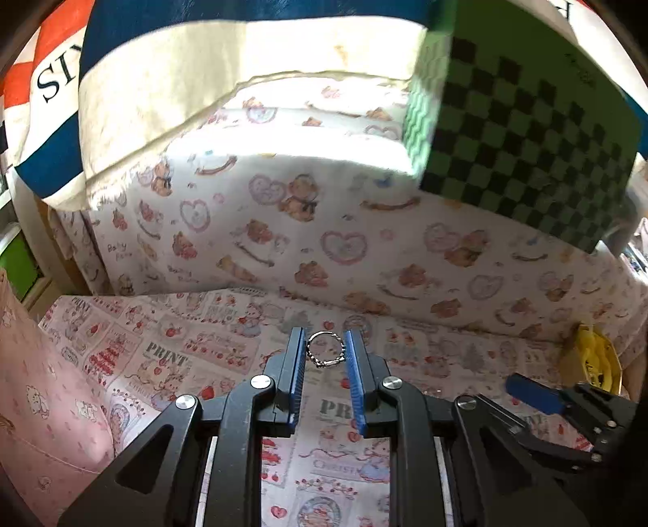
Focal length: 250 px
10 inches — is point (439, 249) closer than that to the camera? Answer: Yes.
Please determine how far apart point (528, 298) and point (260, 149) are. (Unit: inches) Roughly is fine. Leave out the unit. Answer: 11
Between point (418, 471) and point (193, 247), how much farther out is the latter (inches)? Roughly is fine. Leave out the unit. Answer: 7
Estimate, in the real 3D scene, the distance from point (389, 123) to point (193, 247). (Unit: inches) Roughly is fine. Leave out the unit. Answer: 9
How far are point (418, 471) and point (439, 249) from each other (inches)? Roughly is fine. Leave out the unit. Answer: 6
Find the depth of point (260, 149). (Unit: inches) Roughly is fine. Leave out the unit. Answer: 6
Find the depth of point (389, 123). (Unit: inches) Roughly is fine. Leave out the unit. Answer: 8
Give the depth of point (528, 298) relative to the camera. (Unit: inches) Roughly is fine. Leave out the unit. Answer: 7
